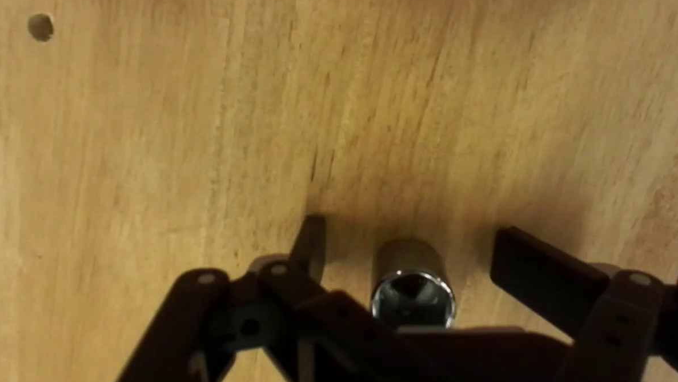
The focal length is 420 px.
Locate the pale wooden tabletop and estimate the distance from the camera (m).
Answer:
(142, 154), 0.163 m

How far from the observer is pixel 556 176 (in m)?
0.150

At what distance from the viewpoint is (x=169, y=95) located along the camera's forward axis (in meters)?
0.156

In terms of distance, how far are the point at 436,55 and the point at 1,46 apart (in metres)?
0.161

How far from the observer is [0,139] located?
16.7 centimetres

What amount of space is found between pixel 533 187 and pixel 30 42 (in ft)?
0.634

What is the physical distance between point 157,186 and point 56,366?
4.11 inches

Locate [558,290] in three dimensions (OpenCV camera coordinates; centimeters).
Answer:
(6.8, 3.1, 13.0)

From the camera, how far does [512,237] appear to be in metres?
0.154

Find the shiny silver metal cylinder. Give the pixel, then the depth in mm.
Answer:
(413, 286), 142 mm

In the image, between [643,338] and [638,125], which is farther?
[638,125]

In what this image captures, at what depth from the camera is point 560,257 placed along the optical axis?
0.130 metres

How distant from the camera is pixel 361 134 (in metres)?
0.153

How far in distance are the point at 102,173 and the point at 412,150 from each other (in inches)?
4.79

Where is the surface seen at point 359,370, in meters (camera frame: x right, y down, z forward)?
(0.004, 0.033, 0.077)

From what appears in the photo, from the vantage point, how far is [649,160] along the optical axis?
5.72 inches

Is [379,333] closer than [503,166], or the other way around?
[379,333]

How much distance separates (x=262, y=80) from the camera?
5.96 inches
